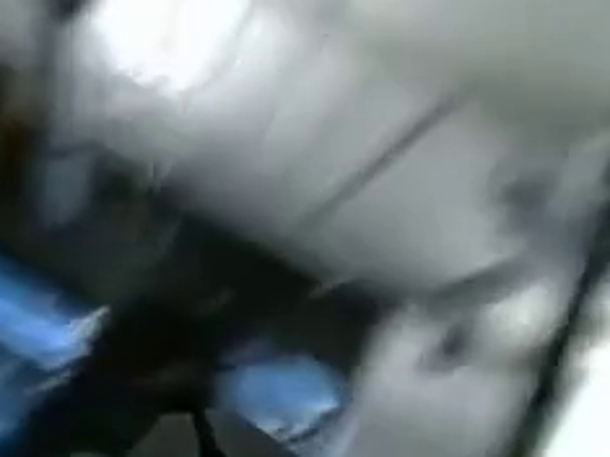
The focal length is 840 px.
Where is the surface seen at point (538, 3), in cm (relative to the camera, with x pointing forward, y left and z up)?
(212.8, -51.2, 50.7)

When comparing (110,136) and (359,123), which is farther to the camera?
(110,136)

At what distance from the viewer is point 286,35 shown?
248.1cm

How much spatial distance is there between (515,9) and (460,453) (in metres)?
2.086

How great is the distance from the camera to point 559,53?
223.9 cm

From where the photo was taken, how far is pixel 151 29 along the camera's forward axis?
2607 millimetres

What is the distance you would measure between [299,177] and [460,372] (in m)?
1.206

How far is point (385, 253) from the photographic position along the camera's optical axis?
11.183ft

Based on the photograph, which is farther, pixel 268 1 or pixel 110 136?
pixel 110 136

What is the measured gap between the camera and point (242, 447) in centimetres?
9.1

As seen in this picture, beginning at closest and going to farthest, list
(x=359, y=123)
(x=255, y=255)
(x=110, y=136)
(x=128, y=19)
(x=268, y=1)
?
(x=268, y=1) < (x=128, y=19) < (x=359, y=123) < (x=110, y=136) < (x=255, y=255)

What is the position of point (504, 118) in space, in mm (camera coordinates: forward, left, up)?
(2514, -526, 296)

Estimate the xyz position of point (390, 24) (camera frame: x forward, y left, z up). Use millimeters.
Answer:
(2334, -204, 524)

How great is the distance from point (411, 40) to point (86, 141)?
1.467 meters

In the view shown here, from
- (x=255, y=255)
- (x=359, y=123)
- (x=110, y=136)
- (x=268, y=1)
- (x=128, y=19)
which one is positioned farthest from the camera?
(x=255, y=255)

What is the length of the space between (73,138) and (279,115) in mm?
890

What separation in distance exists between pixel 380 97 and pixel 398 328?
1.419m

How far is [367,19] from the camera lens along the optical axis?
233.3cm

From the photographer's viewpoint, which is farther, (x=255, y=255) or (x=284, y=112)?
(x=255, y=255)

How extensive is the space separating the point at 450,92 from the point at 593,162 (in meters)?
0.439

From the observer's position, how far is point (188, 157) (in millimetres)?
3210

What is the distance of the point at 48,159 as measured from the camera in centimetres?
345.4

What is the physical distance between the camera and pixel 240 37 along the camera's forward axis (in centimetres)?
252.8
